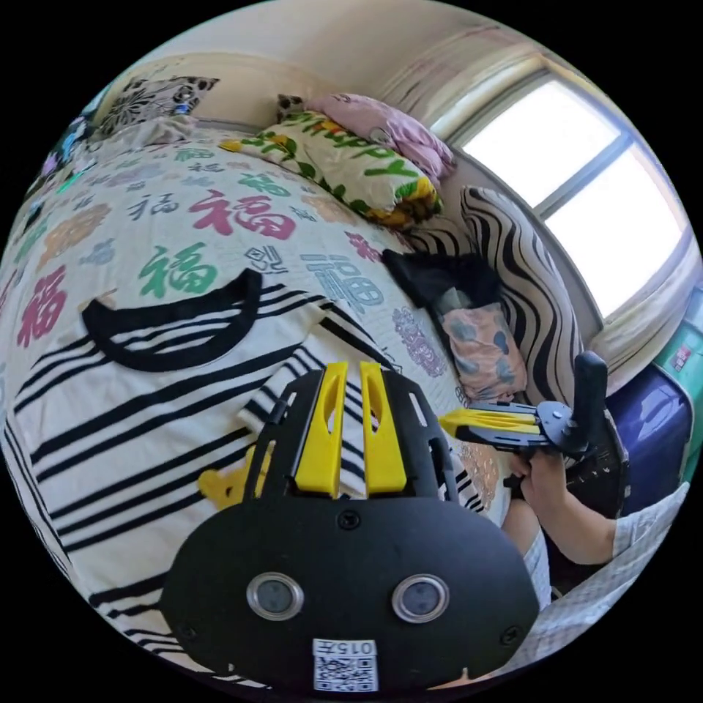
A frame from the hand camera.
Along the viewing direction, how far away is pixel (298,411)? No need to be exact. 9 cm.
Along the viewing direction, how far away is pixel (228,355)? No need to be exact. 18 cm.
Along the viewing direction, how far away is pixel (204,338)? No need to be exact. 17 cm.
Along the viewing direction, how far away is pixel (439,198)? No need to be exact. 72 cm.
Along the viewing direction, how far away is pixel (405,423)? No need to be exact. 8 cm.
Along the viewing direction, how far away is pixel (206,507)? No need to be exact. 11 cm.
